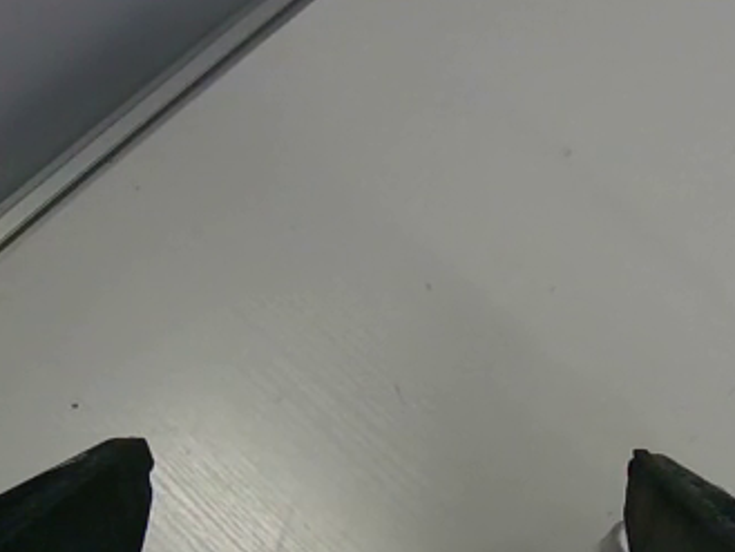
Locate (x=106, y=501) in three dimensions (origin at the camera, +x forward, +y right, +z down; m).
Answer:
(0.130, -0.039, 0.034)

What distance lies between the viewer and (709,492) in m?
0.112

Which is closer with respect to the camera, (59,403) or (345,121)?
(59,403)

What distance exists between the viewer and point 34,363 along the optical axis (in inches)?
15.42

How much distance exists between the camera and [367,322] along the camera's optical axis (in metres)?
0.424

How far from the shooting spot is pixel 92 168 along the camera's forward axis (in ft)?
1.438

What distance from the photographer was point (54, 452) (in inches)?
14.90

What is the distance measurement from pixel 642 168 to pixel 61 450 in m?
0.330

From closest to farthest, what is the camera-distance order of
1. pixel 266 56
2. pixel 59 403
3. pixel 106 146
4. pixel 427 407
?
1. pixel 59 403
2. pixel 427 407
3. pixel 106 146
4. pixel 266 56

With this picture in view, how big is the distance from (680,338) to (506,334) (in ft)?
0.313

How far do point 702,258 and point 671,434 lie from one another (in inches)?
4.02

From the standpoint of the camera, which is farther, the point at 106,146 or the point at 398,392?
the point at 106,146

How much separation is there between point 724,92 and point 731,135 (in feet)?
0.091

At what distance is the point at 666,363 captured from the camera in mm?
442

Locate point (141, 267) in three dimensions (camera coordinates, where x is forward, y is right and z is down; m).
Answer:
(0.416, -0.104, -0.003)

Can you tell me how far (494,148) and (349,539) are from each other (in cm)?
21.8

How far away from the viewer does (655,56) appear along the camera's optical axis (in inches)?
20.19

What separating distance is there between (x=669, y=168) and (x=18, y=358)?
347mm

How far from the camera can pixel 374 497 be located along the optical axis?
0.393m

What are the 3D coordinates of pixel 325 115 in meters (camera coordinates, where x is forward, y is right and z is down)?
(0.462, -0.021, -0.081)

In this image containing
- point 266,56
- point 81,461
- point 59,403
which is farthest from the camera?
point 266,56

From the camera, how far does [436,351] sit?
16.69 inches

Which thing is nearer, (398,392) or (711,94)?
(398,392)
